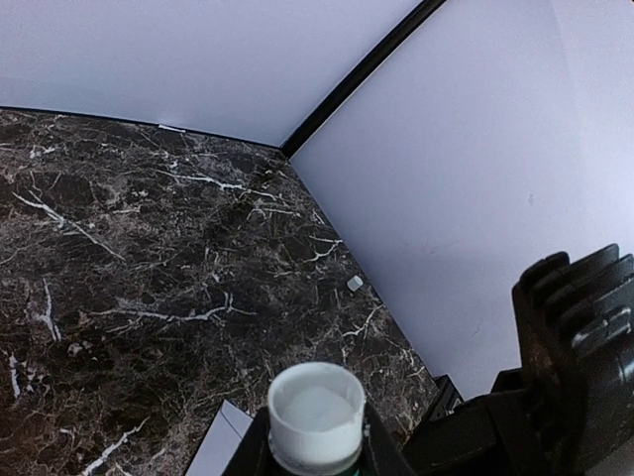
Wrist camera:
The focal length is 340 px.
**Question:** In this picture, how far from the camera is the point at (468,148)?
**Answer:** 26.6 in.

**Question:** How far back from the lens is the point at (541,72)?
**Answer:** 21.9 in.

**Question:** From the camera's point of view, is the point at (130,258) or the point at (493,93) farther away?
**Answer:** The point at (493,93).

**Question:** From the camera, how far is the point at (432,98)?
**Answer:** 28.0 in.

